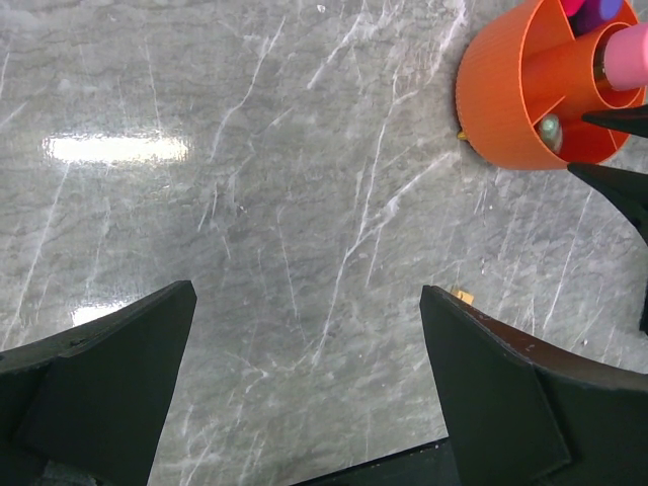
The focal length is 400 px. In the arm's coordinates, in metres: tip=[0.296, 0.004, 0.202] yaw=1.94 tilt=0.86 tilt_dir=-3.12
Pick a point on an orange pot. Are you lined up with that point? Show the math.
Orange pot: pixel (530, 83)
Going straight down, the gripper lands at: (231, 247)
Error right in the image ≈ 0.241 m
Error up in the image ≈ 0.140 m
Image right, in the arm's axes = (cos(yaw), sin(yaw)) = (cos(1.94), sin(1.94)) = (-0.361, 0.933)
Image up, in the arm's axes = (-sin(yaw), cos(yaw)) = (-0.933, -0.361)
Move = error right · image right + error up · image up = 0.241 · (-0.361, 0.933) + 0.140 · (-0.933, -0.361) = (-0.218, 0.174) m
Target = tip + move = (0.296, 0.004) + (-0.218, 0.174) = (0.078, 0.178) m
Length of the move = √((-0.218)² + 0.174²) = 0.279 m
Lined up (within 0.02 m)? 0.279 ≥ 0.02, so no
